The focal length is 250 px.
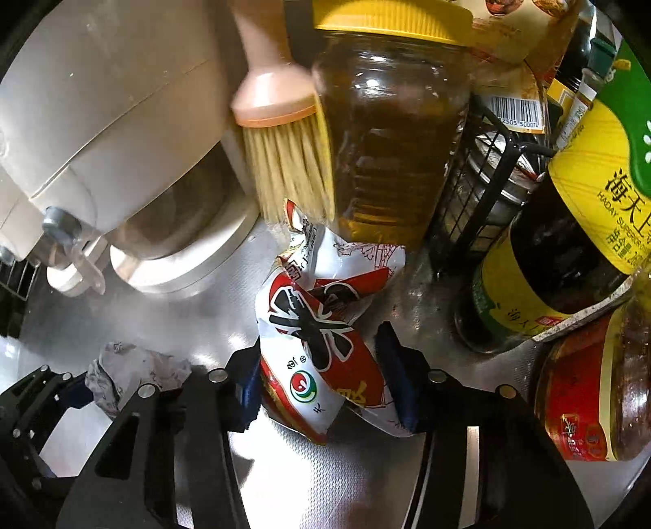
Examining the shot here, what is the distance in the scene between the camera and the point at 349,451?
0.101 m

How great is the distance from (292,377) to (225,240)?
0.354ft

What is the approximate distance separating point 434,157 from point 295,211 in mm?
64

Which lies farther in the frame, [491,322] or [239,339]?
[239,339]

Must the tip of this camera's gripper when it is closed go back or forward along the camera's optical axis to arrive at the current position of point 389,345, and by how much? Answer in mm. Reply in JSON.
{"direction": "back", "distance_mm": 36}

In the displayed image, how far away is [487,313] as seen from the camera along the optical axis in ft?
0.309

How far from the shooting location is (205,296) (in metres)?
0.150

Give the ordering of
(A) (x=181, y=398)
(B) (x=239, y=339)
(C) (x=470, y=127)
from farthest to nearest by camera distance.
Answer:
(B) (x=239, y=339) > (C) (x=470, y=127) > (A) (x=181, y=398)

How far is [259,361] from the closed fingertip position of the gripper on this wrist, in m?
0.049

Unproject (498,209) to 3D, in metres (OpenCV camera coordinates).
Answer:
(0.078, -0.026, 0.091)

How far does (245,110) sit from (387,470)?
193 millimetres

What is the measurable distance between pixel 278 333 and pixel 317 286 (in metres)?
0.027

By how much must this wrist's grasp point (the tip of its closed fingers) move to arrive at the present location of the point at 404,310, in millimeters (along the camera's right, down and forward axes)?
(44, -12, 8)

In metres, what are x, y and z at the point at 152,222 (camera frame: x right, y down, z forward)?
(-0.102, -0.026, 0.121)

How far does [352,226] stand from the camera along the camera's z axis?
0.410 ft

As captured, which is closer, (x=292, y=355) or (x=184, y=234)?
(x=292, y=355)

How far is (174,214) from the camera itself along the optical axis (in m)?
0.128

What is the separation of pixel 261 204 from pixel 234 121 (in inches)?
2.38

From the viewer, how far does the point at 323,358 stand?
74 mm

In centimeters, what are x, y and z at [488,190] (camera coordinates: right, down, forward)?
(6.6, -3.1, 8.2)

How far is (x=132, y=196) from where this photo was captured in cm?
8.5

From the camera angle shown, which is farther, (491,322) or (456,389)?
(491,322)

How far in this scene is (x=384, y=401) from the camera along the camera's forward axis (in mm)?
75

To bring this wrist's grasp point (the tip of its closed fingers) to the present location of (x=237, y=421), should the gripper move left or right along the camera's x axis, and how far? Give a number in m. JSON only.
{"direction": "left", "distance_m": 0.028}

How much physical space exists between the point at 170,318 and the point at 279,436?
0.337 feet

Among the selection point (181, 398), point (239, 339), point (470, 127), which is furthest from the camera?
point (239, 339)

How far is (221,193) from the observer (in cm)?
14.9
